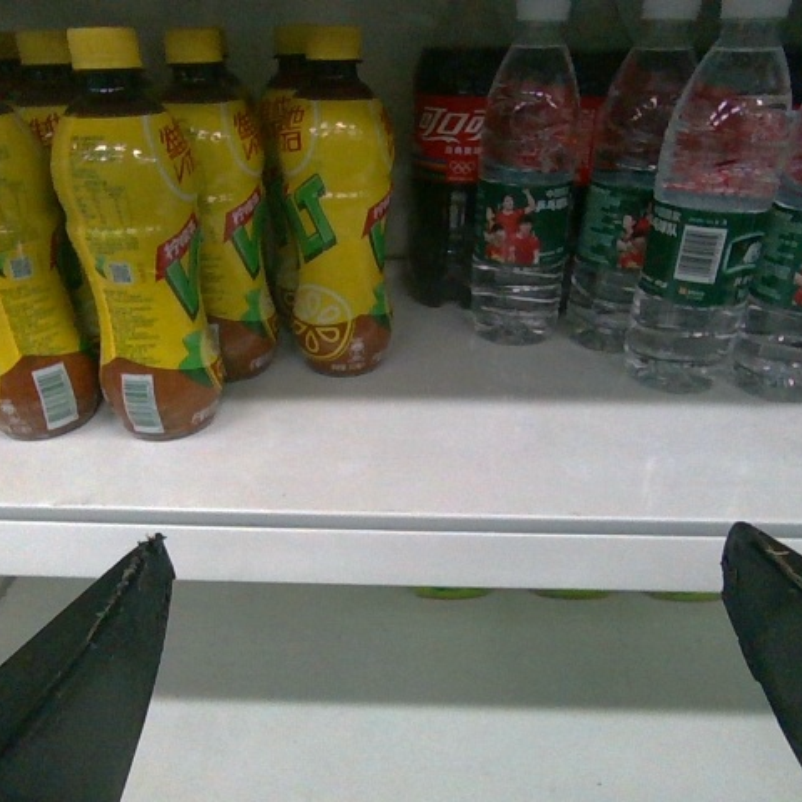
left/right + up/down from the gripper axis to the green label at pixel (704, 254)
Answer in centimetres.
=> 17.3 to the right; 4.3 down
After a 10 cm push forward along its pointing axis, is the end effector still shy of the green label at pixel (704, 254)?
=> Yes
